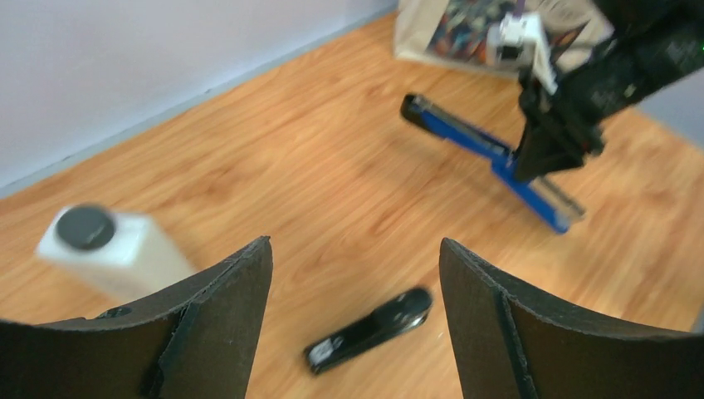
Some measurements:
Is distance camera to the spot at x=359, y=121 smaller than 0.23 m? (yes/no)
No

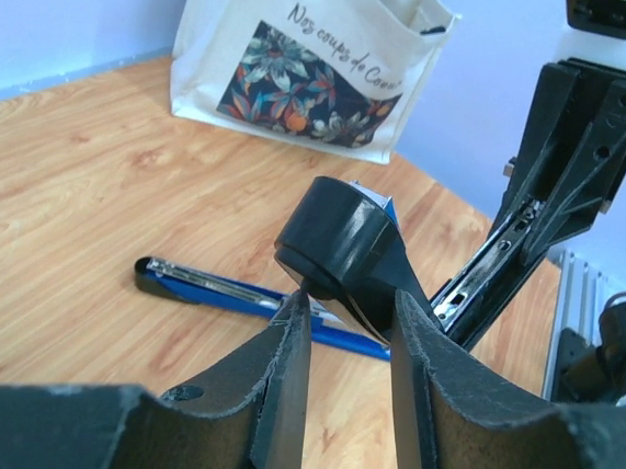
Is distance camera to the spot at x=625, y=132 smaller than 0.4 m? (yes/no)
Yes

